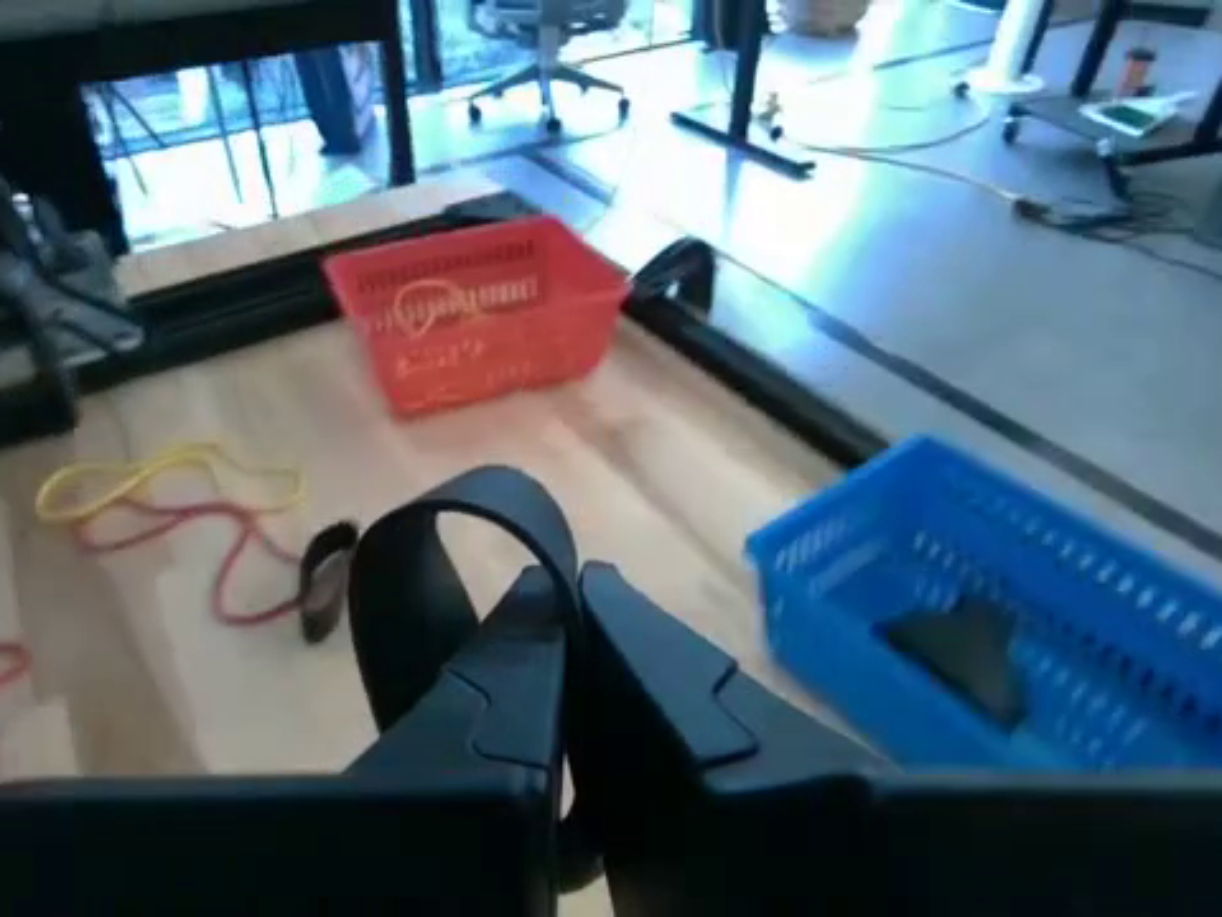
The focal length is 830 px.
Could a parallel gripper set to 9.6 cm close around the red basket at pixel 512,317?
no
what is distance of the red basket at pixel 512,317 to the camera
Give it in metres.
Around 0.438 m.
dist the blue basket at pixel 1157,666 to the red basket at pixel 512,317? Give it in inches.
12.1 in
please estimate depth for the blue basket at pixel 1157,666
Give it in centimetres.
Somewhere near 29.2 cm.
